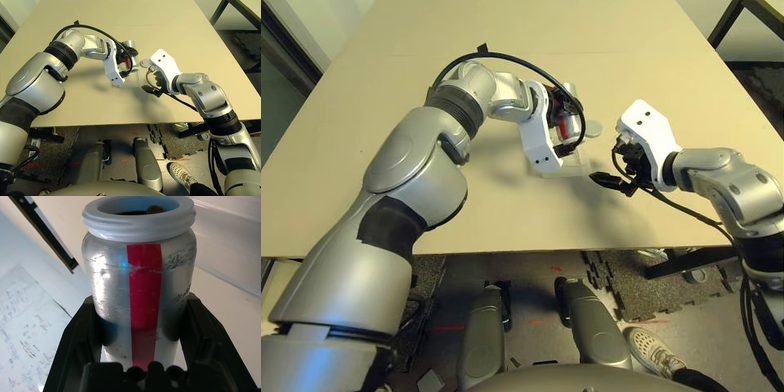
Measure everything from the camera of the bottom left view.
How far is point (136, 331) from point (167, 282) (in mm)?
29

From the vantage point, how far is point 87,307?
0.10m

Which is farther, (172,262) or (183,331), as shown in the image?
(183,331)

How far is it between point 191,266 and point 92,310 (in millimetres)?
54

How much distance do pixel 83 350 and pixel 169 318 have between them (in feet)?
0.14

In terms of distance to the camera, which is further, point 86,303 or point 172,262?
point 86,303

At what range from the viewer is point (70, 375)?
0.228 feet

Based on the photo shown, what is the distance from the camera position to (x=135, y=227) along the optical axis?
0.212 ft

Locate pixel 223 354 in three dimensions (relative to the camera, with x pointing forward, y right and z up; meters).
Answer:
(0.073, 0.036, -0.024)

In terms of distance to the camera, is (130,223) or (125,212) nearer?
(130,223)

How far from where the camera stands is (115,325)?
9.0 cm

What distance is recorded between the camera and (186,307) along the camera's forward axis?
9.9 centimetres

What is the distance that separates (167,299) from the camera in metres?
0.08

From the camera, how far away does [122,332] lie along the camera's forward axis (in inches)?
3.58

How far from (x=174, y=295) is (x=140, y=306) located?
1.6cm

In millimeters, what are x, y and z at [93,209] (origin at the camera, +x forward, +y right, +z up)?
(76, -15, 35)

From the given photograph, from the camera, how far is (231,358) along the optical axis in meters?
0.07

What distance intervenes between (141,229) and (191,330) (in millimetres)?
54

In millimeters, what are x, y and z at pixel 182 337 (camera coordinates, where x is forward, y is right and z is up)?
(104, 29, -24)

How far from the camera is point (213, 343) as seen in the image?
0.256ft
